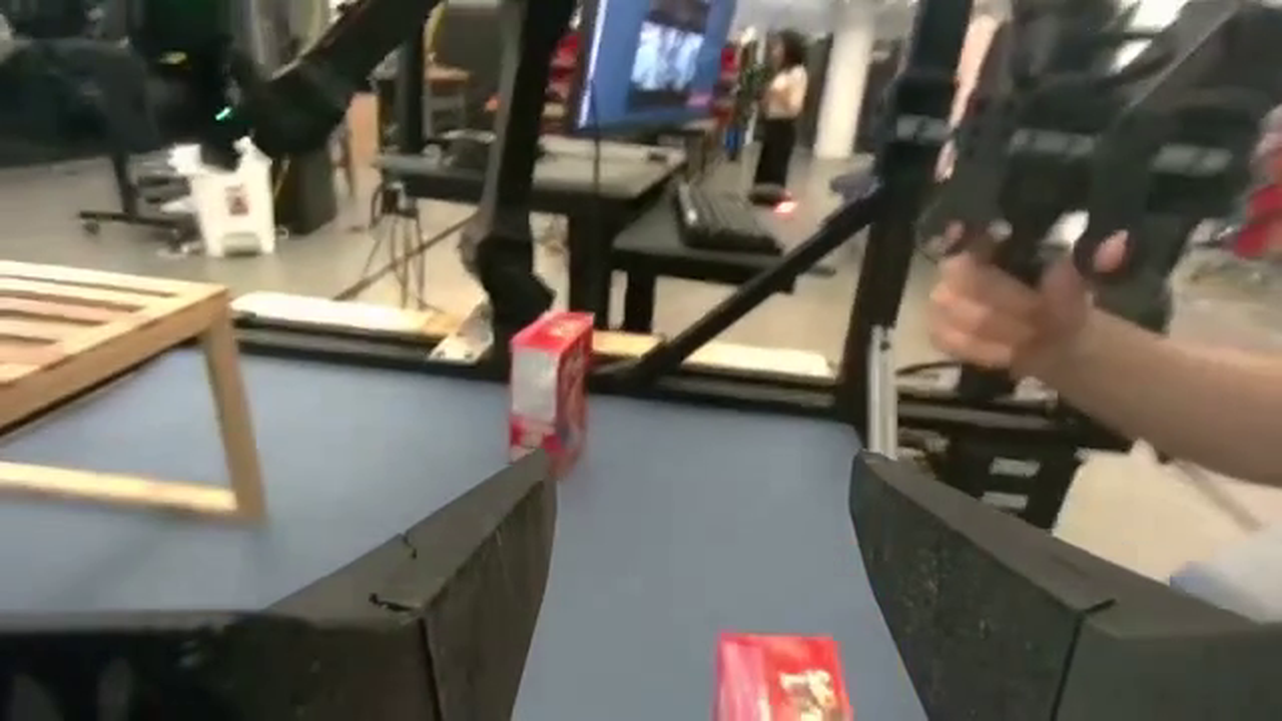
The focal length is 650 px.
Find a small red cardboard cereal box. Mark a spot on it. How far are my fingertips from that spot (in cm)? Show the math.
Where the fingertips would meet: pixel (707, 480), depth ≈ 11.0 cm
Small red cardboard cereal box: pixel (782, 681), depth ≈ 21.9 cm
Ahead = object depth - fingertip depth = 21.9 - 11.0 = 10.9 cm
Right of the fingertips ≈ 3.6 cm
Down from the fingertips ≈ 8.8 cm
Distance = √(ahead² + right² + down²) = √(10.9² + 3.6² + 8.8²) = 14.5 cm
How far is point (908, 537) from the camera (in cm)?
8.7
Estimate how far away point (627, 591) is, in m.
0.424
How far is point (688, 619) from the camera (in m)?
0.407
